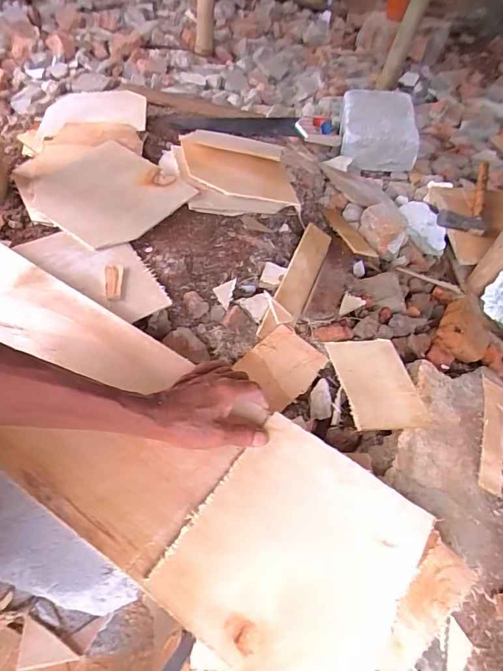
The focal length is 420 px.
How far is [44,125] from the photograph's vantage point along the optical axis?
897mm

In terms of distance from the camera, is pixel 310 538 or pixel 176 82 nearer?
pixel 310 538

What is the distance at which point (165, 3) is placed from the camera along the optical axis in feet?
6.009

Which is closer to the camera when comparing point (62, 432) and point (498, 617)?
point (62, 432)

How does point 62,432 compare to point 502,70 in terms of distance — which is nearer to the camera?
point 62,432

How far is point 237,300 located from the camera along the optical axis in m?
0.706

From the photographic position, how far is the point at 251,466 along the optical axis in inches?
17.04

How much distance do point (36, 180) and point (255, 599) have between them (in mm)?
748

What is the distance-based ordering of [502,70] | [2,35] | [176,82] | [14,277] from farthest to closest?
[502,70]
[2,35]
[176,82]
[14,277]

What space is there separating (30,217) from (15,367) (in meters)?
0.478

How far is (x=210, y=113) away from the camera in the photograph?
1151mm

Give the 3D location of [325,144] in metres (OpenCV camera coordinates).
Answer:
(0.198, -0.512, 1.124)

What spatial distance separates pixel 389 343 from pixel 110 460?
46.9 centimetres

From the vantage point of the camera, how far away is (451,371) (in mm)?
713

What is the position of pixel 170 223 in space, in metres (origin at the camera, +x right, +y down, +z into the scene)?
(-0.141, -0.196, 0.732)

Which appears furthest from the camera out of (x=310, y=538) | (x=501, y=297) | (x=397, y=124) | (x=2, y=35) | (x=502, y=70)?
(x=502, y=70)

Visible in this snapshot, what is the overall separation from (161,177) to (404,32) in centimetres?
130.5

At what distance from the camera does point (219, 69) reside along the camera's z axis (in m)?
1.383

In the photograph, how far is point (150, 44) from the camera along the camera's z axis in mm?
1477

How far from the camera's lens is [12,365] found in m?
0.335

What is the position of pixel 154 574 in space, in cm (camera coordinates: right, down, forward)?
(-8.3, 20.3, 35.7)

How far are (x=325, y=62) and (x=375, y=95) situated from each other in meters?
0.615

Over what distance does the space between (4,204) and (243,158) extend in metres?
0.455
